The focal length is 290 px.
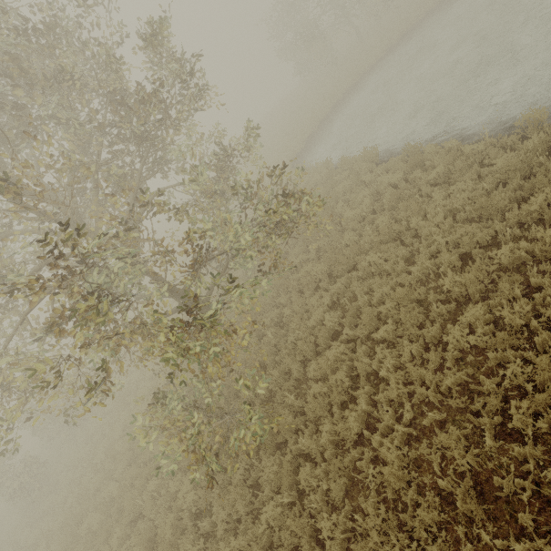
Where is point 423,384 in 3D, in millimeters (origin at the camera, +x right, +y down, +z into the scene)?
(3072, 2258, 6123)

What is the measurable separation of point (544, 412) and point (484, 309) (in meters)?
1.99

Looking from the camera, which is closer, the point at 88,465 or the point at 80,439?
the point at 88,465

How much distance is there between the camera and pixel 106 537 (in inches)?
371

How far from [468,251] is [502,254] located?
905 mm

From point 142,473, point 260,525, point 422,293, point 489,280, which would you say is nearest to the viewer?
point 260,525

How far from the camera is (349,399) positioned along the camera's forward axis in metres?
7.03

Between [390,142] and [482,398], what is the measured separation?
11.9 m

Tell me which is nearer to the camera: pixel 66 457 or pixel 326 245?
pixel 326 245

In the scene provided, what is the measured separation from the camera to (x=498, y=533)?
4.27 metres

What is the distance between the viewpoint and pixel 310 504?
20.2 ft

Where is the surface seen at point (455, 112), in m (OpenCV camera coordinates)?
(7.10, -6.43, 11.51)

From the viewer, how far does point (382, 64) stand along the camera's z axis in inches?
814

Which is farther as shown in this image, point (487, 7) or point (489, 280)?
point (487, 7)

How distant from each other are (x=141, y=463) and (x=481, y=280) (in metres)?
12.8

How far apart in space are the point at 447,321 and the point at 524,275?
1712 mm

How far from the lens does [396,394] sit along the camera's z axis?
6121mm

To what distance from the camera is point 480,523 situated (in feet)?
14.1

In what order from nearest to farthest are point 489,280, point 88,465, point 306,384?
point 489,280, point 306,384, point 88,465

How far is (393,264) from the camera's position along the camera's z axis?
330 inches

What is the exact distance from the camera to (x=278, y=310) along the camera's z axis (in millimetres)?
10695

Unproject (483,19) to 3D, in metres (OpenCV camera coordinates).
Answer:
(10.39, -12.82, 14.58)
